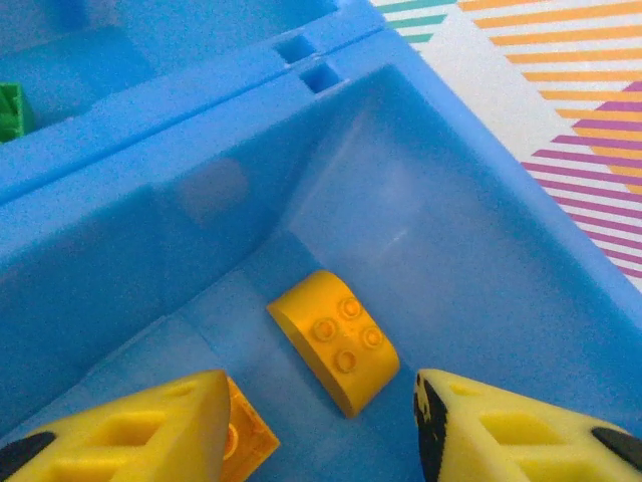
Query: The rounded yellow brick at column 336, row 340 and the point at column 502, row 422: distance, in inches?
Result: 4.0
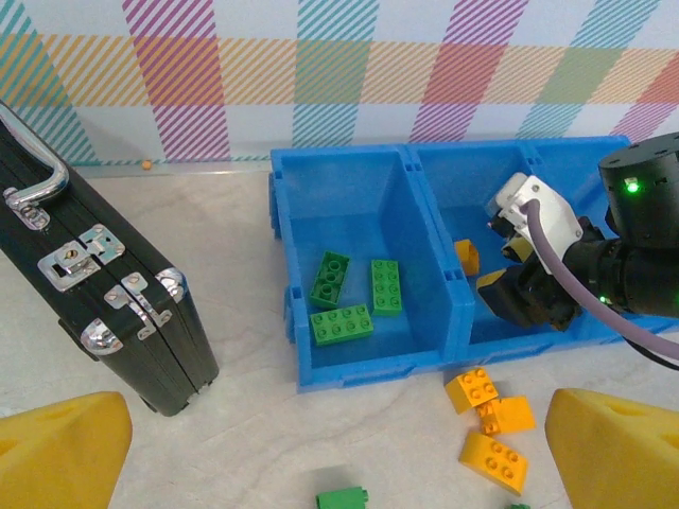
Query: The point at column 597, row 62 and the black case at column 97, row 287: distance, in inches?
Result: 25.7
